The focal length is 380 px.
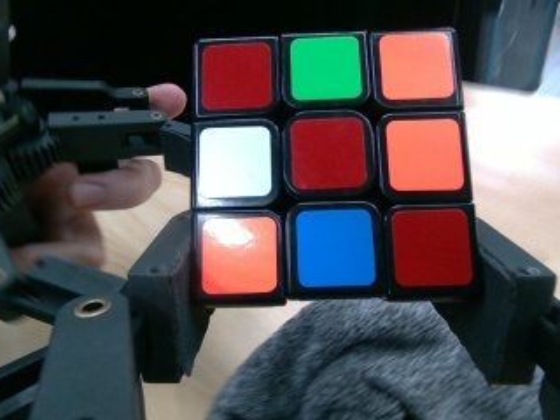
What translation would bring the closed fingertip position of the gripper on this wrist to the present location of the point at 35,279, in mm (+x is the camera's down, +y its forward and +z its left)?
(13, 7, 88)

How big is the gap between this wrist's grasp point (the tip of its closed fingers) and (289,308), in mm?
149

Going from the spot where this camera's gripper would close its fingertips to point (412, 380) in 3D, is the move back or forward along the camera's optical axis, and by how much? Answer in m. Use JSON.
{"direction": "forward", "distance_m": 0.031}

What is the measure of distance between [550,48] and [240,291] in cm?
289.7

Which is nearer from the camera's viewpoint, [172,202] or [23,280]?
[23,280]

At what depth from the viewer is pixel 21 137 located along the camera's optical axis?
15.4 cm

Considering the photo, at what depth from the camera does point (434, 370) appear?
145 millimetres

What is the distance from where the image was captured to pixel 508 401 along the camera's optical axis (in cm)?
14.9

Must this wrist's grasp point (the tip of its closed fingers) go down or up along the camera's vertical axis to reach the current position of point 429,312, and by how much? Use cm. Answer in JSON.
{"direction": "down", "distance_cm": 3.5}

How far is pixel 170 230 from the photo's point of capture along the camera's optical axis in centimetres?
8.8

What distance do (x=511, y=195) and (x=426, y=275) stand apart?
271mm

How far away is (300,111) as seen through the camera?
86mm

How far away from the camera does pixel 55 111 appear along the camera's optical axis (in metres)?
0.17

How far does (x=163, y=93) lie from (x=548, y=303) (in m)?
0.18

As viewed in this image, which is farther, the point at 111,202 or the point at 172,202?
the point at 172,202

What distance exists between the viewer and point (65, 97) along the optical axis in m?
0.17

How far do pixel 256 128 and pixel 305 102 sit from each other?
1.3 cm

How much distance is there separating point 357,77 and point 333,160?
2.0cm

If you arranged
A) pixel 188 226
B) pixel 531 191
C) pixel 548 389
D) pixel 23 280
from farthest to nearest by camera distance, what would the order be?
pixel 531 191, pixel 23 280, pixel 188 226, pixel 548 389

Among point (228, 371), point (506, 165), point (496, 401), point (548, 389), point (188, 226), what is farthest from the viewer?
point (506, 165)

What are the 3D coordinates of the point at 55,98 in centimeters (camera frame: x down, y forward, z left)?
(-4.9, 16.8, 9.8)

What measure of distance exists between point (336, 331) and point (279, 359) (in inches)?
1.36

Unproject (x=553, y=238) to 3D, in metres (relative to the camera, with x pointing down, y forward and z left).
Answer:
(0.020, 0.255, -0.190)

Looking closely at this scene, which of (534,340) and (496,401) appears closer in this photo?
(534,340)

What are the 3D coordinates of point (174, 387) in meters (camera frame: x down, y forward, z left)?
(0.103, 0.220, 0.061)

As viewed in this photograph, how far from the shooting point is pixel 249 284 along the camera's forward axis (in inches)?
3.13

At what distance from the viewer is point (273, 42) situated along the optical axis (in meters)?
0.09
